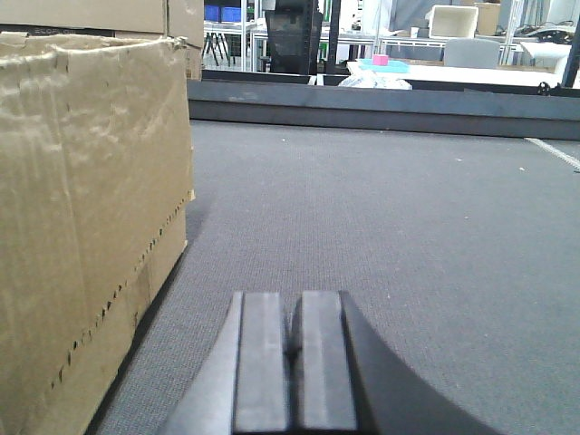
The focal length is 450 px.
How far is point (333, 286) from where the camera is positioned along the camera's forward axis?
418mm

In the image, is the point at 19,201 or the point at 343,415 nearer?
the point at 343,415

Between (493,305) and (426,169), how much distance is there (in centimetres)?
35.7

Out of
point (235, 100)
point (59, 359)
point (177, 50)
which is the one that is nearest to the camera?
point (59, 359)

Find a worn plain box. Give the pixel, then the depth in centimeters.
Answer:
(86, 217), 21.6 centimeters

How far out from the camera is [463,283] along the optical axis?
418mm

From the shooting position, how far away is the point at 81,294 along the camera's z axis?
0.714ft

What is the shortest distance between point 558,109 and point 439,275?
2.285 ft

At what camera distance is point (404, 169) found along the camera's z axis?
709 mm

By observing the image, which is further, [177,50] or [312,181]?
[312,181]

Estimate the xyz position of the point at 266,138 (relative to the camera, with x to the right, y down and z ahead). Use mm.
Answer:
(-44, -124, 858)

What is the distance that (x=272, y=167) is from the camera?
702mm

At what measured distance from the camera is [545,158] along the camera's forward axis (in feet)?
2.56

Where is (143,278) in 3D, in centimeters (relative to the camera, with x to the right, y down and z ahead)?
(-10.6, 5.5, 32.7)

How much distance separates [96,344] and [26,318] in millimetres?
79

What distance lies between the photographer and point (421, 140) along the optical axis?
86.3 centimetres

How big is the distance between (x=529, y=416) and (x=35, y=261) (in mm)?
285

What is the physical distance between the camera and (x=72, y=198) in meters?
0.20
